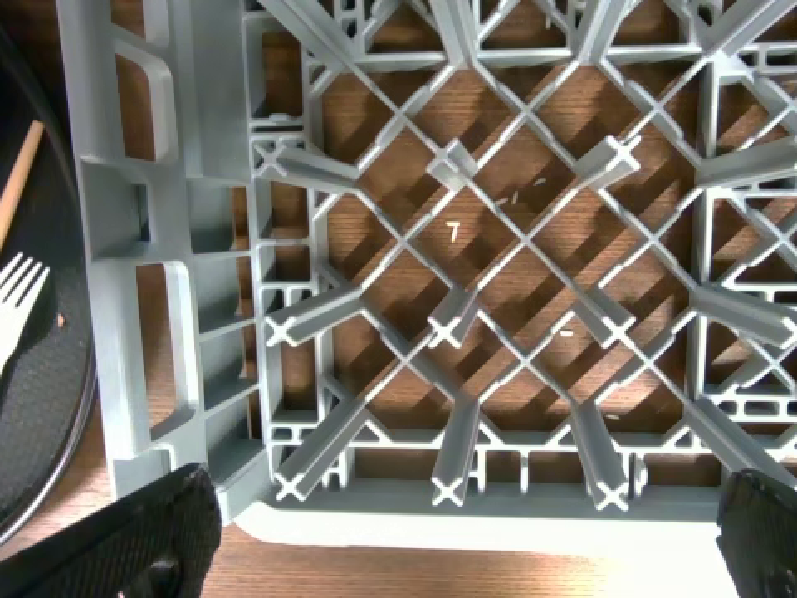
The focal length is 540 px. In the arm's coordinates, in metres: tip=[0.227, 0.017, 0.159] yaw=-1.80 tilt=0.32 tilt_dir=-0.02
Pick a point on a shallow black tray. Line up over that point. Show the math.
Shallow black tray: pixel (40, 409)
Going straight down, the gripper lands at: (495, 335)
Gap right in the image ≈ -0.242 m
Gap up in the image ≈ -0.046 m
Image right, in the arm's axes = (cos(yaw), sin(yaw)) = (cos(-1.80), sin(-1.80)) = (-0.227, -0.974)
Image up, in the arm's axes = (-sin(yaw), cos(yaw)) = (0.974, -0.227)
Move = gap right × image right + gap up × image up = -0.242 × (-0.227, -0.974) + (-0.046) × (0.974, -0.227) = (0.010, 0.246) m
Target = tip + move = (0.227, 0.017) + (0.010, 0.246) = (0.237, 0.263) m
Length of the move = √(0.010² + 0.246²) = 0.246 m
Lined up to begin with (within 0.02 m)? 0.246 ≥ 0.02, so no
